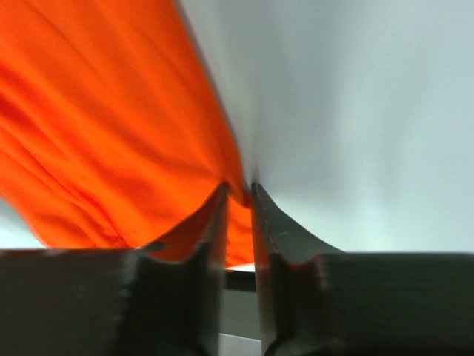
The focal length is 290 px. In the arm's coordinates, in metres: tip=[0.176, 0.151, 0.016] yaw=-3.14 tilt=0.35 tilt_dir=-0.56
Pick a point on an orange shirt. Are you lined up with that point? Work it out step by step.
Orange shirt: at (117, 144)
Spot straight below the gripper: (242, 201)
Offset right in the picture ≈ -0.063 m
Offset up in the picture ≈ 0.030 m
Picture right, in the arm's axes = (cos(yaw), sin(yaw)) = (cos(-3.14), sin(-3.14)) = (-1.000, -0.002)
Picture up, in the arm's axes = (-sin(yaw), cos(yaw)) = (0.002, -1.000)
Move = offset right × picture right + offset up × picture up = -0.063 × (-1.000, -0.002) + 0.030 × (0.002, -1.000) = (0.063, -0.030) m
New position = tip + move = (0.176, 0.151) + (0.063, -0.030) = (0.239, 0.121) m
Length of the move = √(0.063² + (-0.030)²) = 0.070 m
Lined up (within 0.02 m)? 0.070 ≥ 0.02, so no
